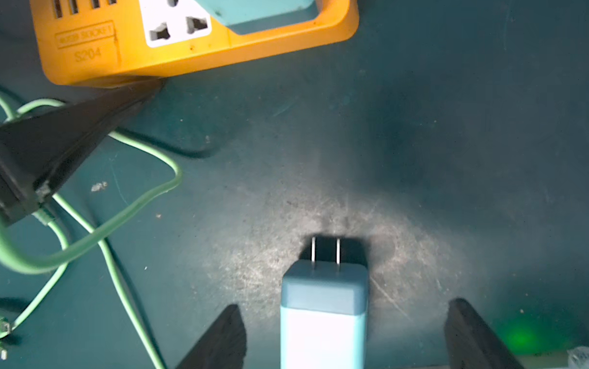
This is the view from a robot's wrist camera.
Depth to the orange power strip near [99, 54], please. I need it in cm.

16.6 centimetres

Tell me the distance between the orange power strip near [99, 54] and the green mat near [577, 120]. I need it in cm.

23.3 centimetres

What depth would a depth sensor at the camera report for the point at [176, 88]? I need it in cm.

19.4 centimetres

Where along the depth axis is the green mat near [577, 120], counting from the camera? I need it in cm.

13.7 centimetres

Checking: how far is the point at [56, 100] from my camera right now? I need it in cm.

21.8 centimetres

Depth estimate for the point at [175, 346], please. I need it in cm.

22.7 centimetres

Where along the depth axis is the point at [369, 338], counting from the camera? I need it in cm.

19.0 centimetres

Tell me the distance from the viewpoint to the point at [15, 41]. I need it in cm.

21.9 centimetres

